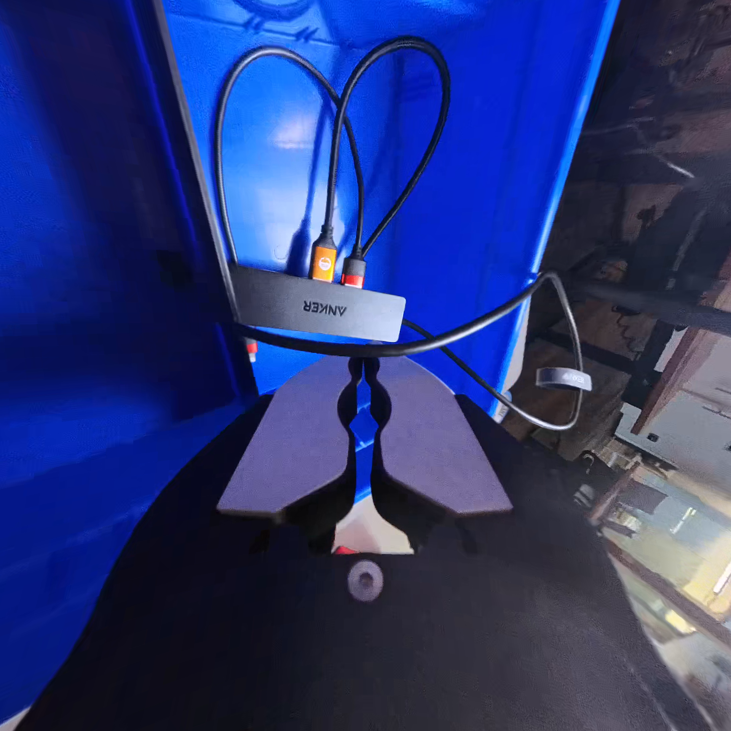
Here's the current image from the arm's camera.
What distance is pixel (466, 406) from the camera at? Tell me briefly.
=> The depth is 91 mm.
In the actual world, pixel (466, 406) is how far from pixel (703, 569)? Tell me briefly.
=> Around 5990 mm, point to point.
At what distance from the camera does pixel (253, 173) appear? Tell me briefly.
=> Somewhere near 157 mm.
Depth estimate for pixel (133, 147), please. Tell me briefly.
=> Approximately 129 mm.
